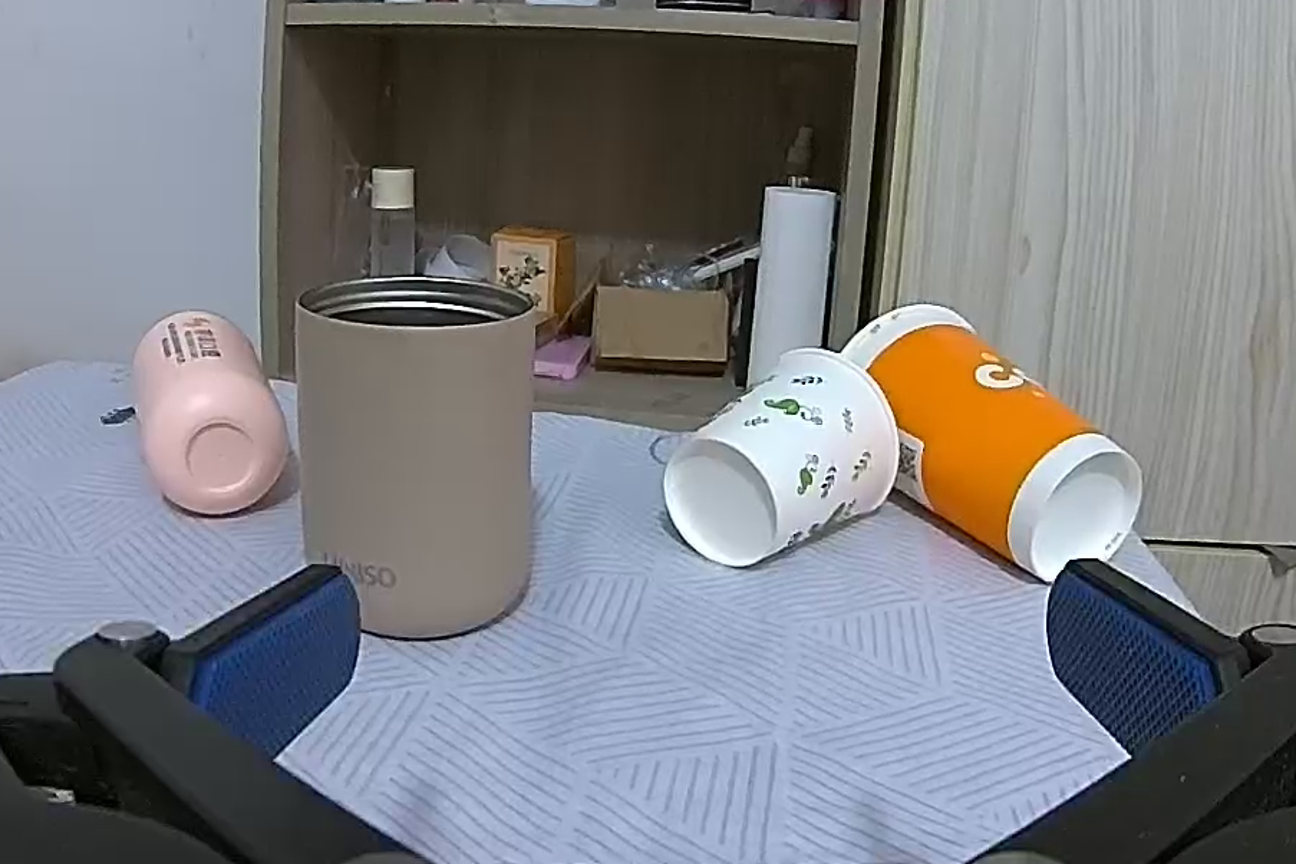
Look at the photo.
Input: If the arm swaps the places of the orange cup at 988,442 and the taupe tumbler, which way does the orange cup at 988,442 travel in the image, left or right?
Output: left
Input: If I poke the orange cup at 988,442 on its left side, will it slide toward the centre of the photo?
Output: no
Input: Would it be a mistake to describe the white leaf-print cup at 787,457 as being to the right of the taupe tumbler in this photo?
Output: no
